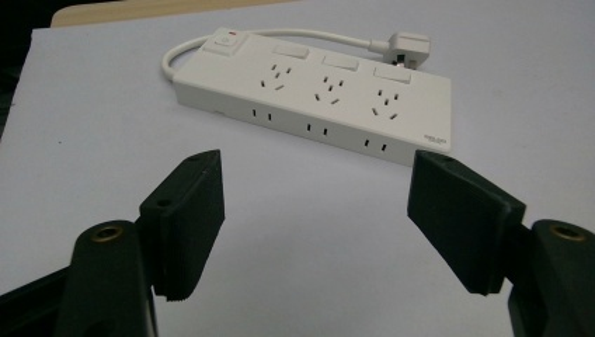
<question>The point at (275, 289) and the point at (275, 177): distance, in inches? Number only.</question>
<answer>3.0</answer>
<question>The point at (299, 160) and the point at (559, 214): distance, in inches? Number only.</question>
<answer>7.1</answer>
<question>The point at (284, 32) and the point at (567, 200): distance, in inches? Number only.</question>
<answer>10.4</answer>
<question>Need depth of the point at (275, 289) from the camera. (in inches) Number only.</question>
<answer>6.6</answer>
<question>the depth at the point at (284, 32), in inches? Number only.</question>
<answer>11.4</answer>
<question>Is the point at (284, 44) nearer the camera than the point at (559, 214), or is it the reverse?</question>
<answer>point at (559, 214)</answer>
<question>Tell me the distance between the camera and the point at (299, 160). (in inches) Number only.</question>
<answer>8.7</answer>
